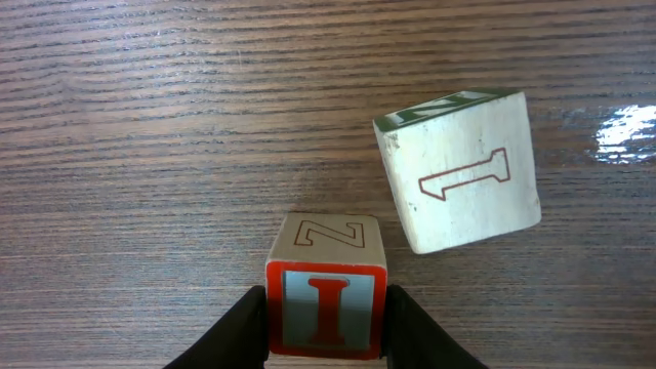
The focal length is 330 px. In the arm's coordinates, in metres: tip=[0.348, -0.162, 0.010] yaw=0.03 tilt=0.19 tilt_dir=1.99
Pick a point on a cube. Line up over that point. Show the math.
Cube: pixel (454, 141)
Spot straight below the gripper: (326, 303)
Offset right in the picture ≈ 0.027 m
Offset up in the picture ≈ 0.049 m
Picture right, in the arm's axes = (cos(yaw), sin(yaw)) = (cos(0.03), sin(0.03)) = (1.000, 0.030)
Picture up, in the arm's axes = (-sin(yaw), cos(yaw)) = (-0.030, 1.000)
Move = offset right × picture right + offset up × picture up = 0.027 × (1.000, 0.030) + 0.049 × (-0.030, 1.000) = (0.026, 0.050) m
New position = tip + move = (0.348, -0.162) + (0.026, 0.050) = (0.374, -0.112) m
Distance to move = √(0.026² + 0.050²) = 0.056 m
Lined up before moving (within 0.02 m)? 0.056 ≥ 0.02, so no
